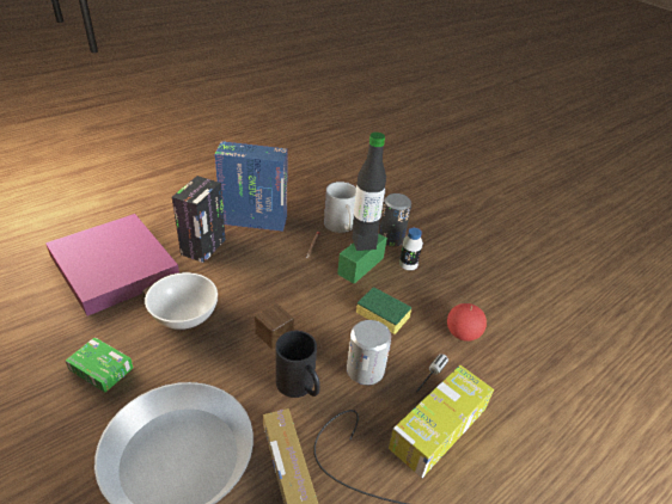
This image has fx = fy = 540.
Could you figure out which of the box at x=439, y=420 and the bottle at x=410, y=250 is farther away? the bottle
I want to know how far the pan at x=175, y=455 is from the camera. 0.89 m
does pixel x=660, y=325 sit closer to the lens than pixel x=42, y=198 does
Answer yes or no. yes
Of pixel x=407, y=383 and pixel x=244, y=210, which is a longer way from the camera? pixel x=244, y=210
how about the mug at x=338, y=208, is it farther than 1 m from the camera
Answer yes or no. yes
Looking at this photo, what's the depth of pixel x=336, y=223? 1.37 m
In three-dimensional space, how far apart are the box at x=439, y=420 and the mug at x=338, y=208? 0.61 m
